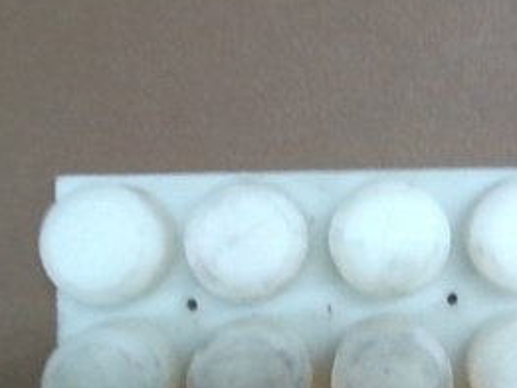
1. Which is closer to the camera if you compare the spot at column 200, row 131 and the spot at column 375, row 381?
the spot at column 375, row 381
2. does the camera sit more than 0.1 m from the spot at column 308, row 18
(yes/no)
yes
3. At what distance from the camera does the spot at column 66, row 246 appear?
0.177 m
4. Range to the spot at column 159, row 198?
0.190 m
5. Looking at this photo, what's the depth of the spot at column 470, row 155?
0.187 m
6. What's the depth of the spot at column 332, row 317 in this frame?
0.182 m
